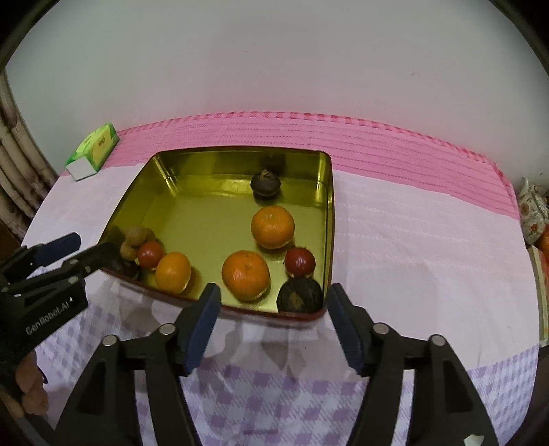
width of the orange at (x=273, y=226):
4.1 cm.
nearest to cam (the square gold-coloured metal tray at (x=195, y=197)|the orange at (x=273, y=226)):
The orange.
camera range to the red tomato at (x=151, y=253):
19.4 cm.
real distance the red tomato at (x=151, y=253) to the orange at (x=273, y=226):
12.9 cm.
